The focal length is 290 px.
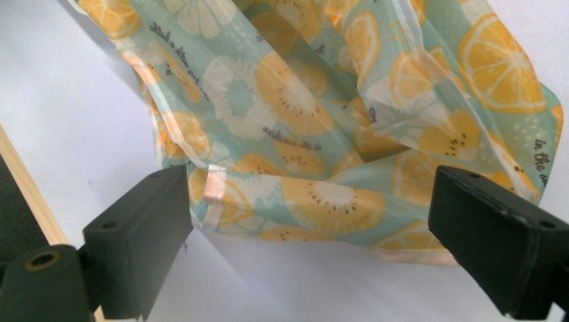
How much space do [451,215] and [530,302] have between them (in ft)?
0.085

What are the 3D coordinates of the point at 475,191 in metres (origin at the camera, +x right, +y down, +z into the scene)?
(0.049, 0.008, 0.073)

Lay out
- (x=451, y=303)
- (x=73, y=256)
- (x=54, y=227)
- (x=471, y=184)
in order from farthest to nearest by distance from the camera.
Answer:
1. (x=54, y=227)
2. (x=451, y=303)
3. (x=471, y=184)
4. (x=73, y=256)

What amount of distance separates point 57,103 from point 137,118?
0.089 meters

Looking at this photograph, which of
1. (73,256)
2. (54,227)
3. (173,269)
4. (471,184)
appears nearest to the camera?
(73,256)

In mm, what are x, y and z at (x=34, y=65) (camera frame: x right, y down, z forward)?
(-250, -96, 290)

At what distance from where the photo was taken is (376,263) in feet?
0.620

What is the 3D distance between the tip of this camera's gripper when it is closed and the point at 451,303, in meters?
0.139

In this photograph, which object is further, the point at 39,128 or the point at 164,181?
the point at 39,128

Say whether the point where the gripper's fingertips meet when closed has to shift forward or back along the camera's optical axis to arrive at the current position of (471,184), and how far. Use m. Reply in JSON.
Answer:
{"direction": "back", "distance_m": 0.036}

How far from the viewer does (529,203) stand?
2.65 inches

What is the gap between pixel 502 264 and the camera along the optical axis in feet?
0.214

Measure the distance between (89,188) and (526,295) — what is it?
268 mm

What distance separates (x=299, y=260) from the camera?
19.5cm

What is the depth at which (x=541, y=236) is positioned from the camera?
0.057m

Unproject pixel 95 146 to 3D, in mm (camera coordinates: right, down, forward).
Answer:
(-158, -12, 244)

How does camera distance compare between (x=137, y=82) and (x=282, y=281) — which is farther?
(x=137, y=82)

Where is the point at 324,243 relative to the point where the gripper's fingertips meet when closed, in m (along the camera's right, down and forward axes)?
(0.018, 0.049, 0.085)

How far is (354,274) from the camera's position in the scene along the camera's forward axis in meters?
0.189

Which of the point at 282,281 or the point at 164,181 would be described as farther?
the point at 282,281

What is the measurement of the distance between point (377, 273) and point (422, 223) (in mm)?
88

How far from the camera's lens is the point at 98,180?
232mm

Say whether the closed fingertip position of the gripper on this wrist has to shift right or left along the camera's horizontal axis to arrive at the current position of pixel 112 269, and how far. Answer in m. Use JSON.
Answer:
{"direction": "left", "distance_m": 0.044}

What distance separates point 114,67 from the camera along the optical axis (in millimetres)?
269

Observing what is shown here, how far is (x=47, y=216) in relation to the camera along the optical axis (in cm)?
23.0

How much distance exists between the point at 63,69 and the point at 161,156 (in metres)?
0.157
